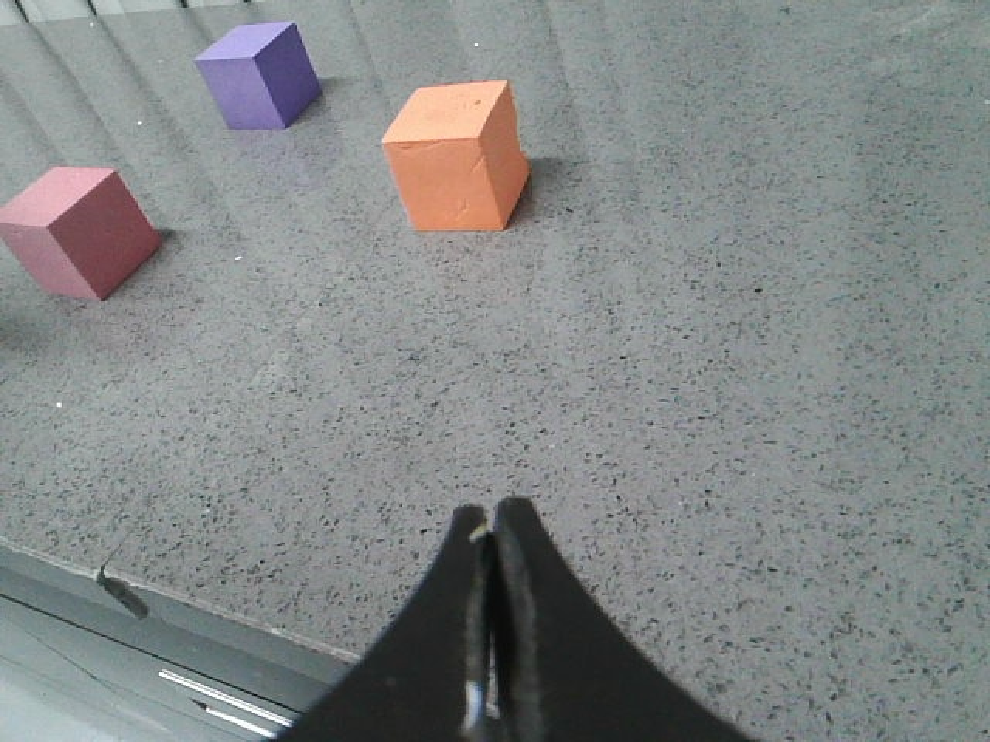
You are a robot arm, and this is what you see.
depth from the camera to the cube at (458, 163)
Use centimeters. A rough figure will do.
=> 42 cm
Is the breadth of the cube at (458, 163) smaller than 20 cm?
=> Yes
